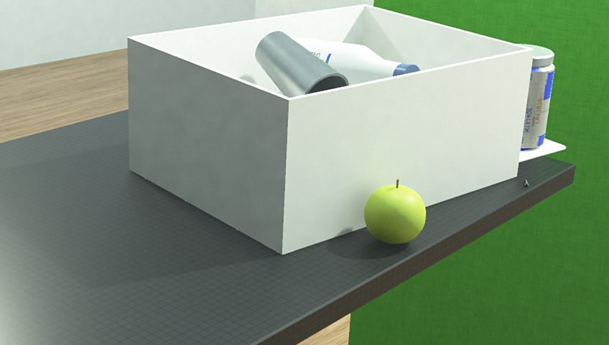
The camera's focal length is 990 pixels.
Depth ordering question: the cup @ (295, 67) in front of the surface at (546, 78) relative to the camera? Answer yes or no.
yes

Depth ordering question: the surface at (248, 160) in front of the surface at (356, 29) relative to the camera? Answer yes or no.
yes

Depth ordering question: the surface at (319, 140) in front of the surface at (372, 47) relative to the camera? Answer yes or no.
yes

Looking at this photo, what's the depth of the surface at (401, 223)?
about 105.4 centimetres

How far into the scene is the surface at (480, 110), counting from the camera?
about 120.1 centimetres

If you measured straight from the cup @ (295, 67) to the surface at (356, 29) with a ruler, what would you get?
about 33.2 centimetres

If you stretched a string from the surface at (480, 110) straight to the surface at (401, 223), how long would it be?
about 22.4 centimetres

